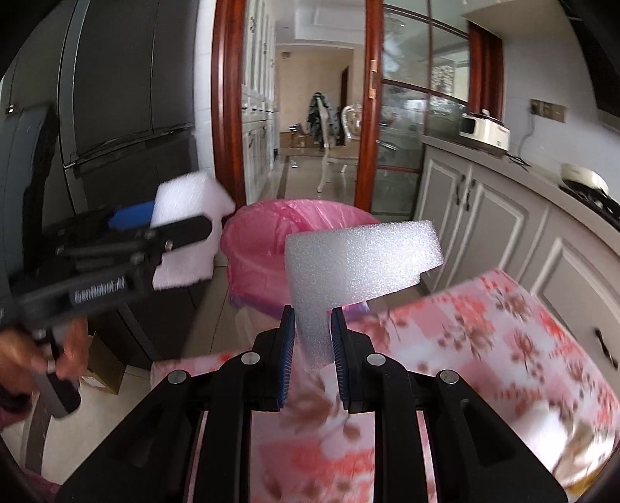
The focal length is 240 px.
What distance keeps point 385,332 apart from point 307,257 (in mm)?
205

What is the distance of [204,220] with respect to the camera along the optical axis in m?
0.143

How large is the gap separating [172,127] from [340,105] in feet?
16.753

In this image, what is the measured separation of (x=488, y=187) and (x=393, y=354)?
71.6 cm

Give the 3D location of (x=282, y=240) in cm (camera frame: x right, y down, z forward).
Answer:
(-5.7, -2.9, 46.3)

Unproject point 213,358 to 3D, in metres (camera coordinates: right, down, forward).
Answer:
(-0.112, 0.117, 0.239)

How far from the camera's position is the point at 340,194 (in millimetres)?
2533

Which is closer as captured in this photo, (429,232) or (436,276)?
(429,232)

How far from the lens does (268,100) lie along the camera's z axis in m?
2.357

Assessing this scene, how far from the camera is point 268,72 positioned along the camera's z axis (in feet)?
7.191

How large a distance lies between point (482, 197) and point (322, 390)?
0.815m

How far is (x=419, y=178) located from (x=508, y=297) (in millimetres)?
1113

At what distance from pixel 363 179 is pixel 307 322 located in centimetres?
121.9

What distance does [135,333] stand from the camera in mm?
578

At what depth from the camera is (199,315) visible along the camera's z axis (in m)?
1.034

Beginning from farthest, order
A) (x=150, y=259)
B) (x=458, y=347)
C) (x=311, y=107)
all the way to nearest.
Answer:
(x=311, y=107) → (x=458, y=347) → (x=150, y=259)

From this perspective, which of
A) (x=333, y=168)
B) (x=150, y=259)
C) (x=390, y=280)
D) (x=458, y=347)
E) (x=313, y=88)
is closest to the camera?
(x=150, y=259)

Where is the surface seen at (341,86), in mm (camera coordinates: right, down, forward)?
(673, -3866, 4452)

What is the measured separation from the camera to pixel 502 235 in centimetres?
58.1

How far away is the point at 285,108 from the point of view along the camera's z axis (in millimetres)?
4625

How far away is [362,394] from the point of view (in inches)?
2.53

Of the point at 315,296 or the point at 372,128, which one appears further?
the point at 372,128

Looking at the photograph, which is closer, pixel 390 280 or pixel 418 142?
pixel 390 280
